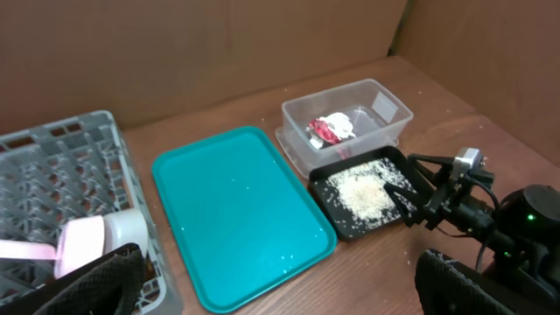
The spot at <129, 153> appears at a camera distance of 0.693m.
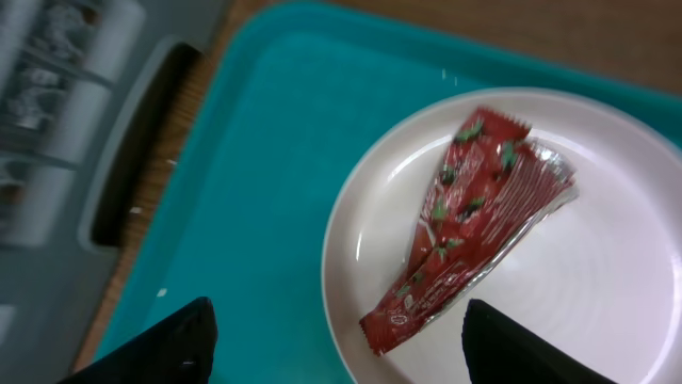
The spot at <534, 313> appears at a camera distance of 0.179m.
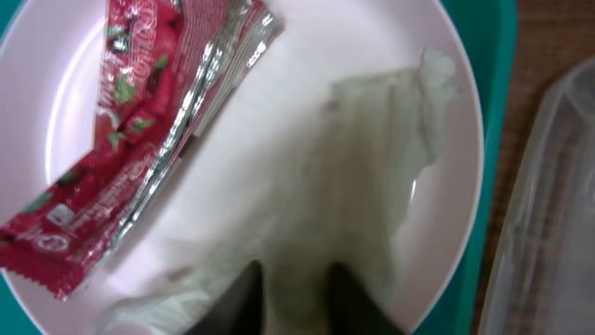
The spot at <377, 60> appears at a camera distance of 0.105m.
